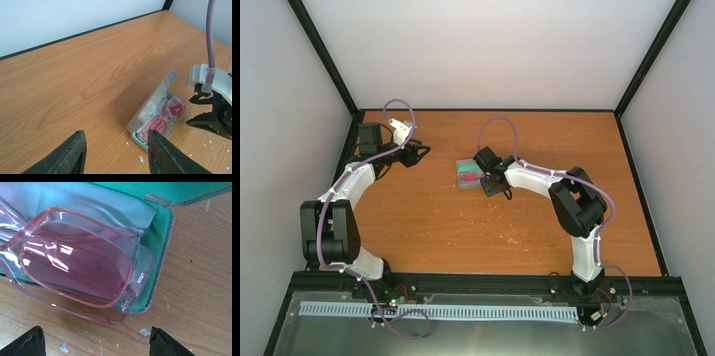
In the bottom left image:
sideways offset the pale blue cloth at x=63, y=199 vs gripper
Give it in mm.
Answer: Left 19mm.
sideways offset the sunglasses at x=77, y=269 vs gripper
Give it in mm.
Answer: Left 10mm.
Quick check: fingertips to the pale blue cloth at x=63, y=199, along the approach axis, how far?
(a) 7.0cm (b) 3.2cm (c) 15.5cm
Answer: (b)
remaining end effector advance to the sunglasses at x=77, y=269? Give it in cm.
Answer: 0.8cm.
